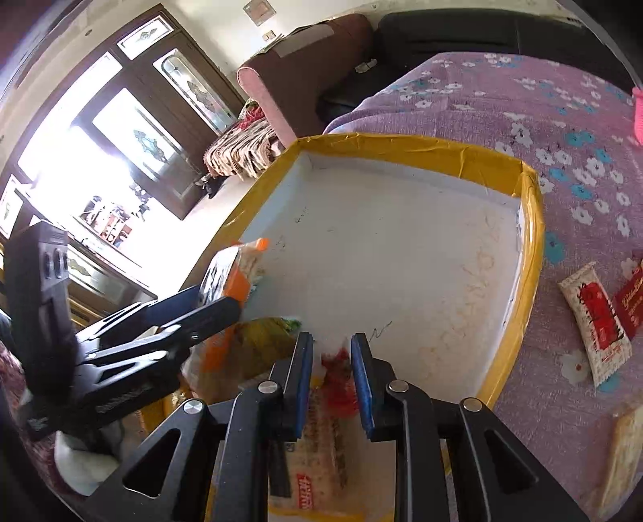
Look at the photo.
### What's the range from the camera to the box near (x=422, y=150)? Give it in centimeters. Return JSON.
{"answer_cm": 16.2}

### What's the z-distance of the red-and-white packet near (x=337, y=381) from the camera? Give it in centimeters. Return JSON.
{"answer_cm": 13.2}

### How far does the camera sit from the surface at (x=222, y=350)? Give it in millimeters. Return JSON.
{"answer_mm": 151}

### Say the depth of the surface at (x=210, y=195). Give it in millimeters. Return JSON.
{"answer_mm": 2400}

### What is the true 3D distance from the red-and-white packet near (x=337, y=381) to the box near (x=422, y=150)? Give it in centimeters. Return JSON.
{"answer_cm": 17.2}

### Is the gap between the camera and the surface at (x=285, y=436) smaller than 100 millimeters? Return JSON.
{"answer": true}

